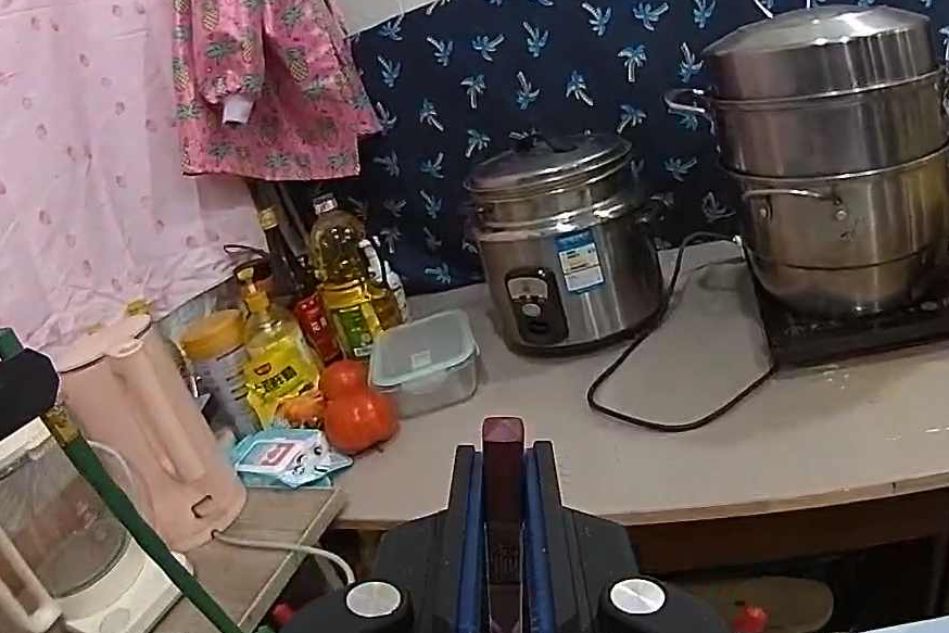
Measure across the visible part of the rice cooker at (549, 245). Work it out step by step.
Actual size ≈ 22.5 cm
Endpoints: (483, 265), (646, 216)
Size in the image = √((646 − 483)² + (265 − 216)²) = 170 px
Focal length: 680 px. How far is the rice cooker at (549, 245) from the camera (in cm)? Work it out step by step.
Depth = focal length × actual size / size in the image = 680 × 22.5 / 170 = 90.0 cm
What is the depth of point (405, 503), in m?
0.705
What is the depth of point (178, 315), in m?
1.025
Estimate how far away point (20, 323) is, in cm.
71.5
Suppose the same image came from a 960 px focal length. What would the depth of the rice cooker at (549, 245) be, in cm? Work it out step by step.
Depth = focal length × actual size / size in the image = 960 × 22.5 / 170 = 127.1 cm
